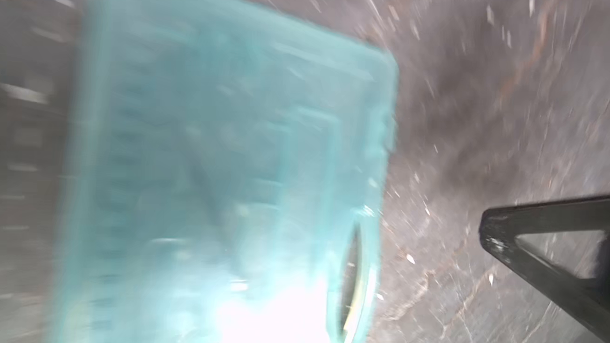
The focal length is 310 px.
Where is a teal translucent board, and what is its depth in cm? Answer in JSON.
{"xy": [234, 127], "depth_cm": 16.6}
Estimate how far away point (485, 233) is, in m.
0.140
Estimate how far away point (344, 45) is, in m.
0.187
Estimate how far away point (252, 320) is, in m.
0.174
